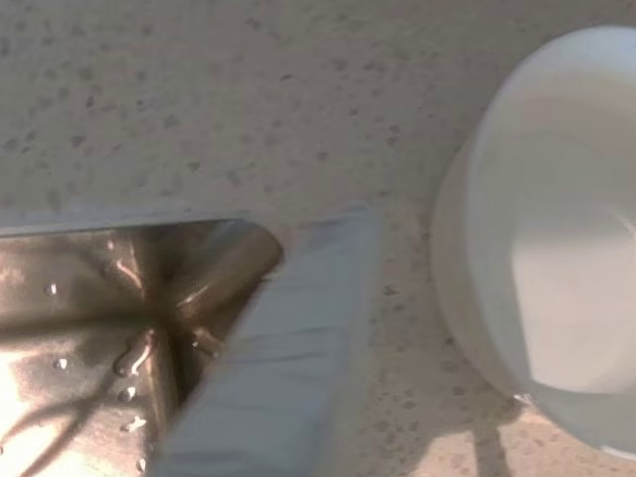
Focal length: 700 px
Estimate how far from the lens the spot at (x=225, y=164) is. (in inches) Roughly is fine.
~9 in.
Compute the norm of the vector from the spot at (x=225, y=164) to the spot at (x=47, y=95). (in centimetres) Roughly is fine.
~5 cm.
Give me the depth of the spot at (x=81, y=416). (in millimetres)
~401 mm.
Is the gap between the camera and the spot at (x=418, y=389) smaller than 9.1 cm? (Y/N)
N.
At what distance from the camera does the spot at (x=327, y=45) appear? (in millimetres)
~233 mm.
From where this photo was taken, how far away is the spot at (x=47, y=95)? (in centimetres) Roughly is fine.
~21 cm.
